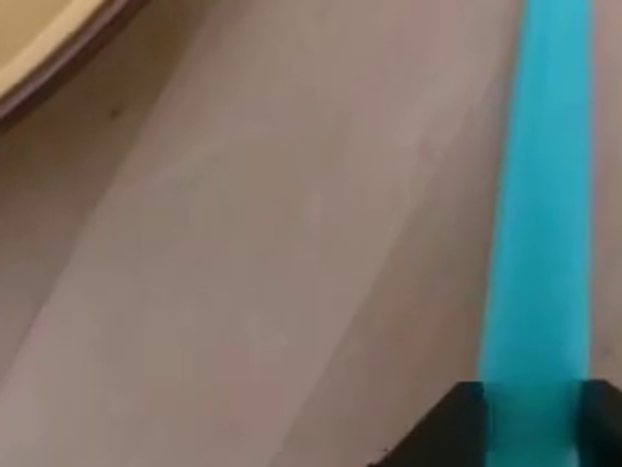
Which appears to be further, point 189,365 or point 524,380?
point 189,365

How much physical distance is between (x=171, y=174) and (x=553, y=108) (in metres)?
0.06

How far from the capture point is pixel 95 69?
0.424 feet

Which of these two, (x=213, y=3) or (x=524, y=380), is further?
(x=213, y=3)

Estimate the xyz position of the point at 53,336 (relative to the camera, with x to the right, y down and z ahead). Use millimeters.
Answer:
(-42, 18, 129)

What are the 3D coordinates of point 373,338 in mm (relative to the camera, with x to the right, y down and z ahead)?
(11, 18, 119)

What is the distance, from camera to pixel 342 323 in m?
0.12

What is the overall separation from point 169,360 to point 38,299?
0.02m

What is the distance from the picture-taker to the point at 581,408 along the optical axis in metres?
0.09

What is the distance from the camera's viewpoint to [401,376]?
0.386ft

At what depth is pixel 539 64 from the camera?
0.11m

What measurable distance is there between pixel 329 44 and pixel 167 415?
68mm

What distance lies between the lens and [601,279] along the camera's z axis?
112mm

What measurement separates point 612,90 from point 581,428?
0.187 feet

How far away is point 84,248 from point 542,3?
8.6 cm

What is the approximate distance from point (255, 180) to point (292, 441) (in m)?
0.04

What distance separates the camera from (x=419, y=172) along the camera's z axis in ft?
0.39

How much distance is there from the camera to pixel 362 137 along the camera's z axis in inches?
4.75

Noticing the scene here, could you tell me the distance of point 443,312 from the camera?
0.383ft

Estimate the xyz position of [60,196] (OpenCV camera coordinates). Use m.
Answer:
(-0.041, -0.006, 0.129)
